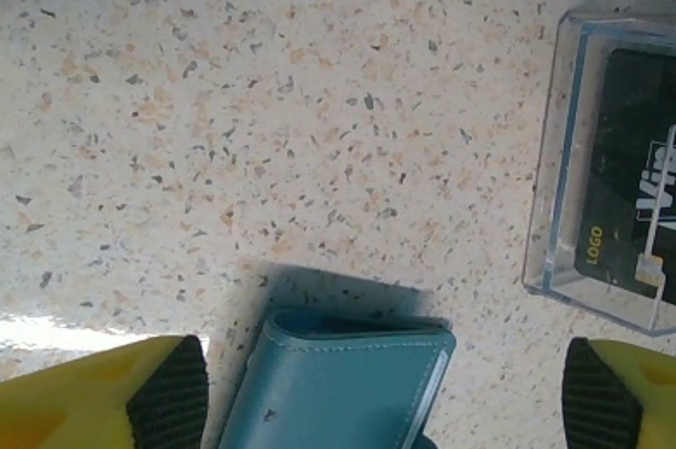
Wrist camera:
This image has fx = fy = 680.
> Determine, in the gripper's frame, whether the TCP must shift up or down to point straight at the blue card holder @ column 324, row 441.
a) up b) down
b) down
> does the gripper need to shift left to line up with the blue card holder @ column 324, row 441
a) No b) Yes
b) Yes
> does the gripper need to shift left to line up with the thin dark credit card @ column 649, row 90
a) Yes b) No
b) No
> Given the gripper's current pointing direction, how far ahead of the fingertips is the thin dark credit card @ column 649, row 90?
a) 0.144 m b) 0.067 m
a) 0.144 m
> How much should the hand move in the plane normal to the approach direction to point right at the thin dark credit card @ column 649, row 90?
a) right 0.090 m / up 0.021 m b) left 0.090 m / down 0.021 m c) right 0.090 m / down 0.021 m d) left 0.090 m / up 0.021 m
c) right 0.090 m / down 0.021 m
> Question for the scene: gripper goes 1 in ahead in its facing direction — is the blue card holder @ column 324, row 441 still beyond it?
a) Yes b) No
a) Yes
